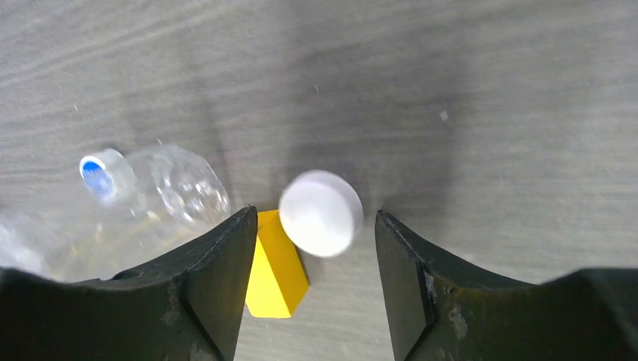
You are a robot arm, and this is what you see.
Q1. If this photo were flipped vertically, top to bottom, would the cap at pixel (320, 202) be on the right or left side of the wider bottle at pixel (80, 233)?
A1. Right

Q2. Which arrow key, right or left, moves a cursor on this image from the cap at pixel (320, 202) toward the wider bottle at pixel (80, 233)?
A2. Left

